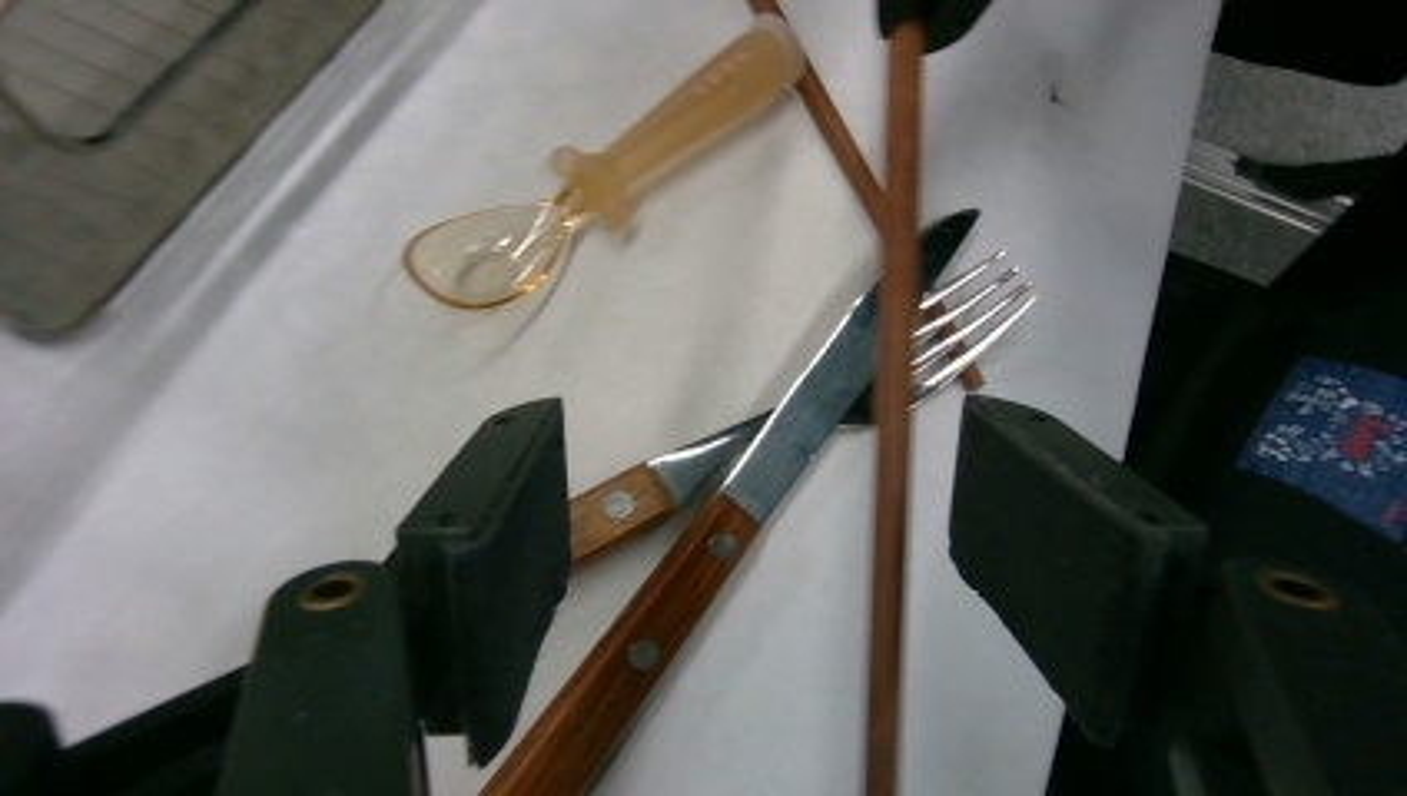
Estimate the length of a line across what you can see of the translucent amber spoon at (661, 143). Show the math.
True size ≈ 12.5 cm
Opposite edges: (429, 292), (801, 55)
Size in pixels = √((801 - 429)² + (292 - 55)²) = 441 px
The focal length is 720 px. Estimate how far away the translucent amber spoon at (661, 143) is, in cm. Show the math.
Depth = focal length · true size / size in pixels = 720 · 12.5 / 441 = 20.4 cm
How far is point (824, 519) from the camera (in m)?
0.169
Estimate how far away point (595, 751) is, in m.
0.138
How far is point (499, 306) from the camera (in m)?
0.181
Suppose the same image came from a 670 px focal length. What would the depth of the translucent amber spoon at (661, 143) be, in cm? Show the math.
Depth = focal length · true size / size in pixels = 670 · 12.5 / 441 = 19.0 cm
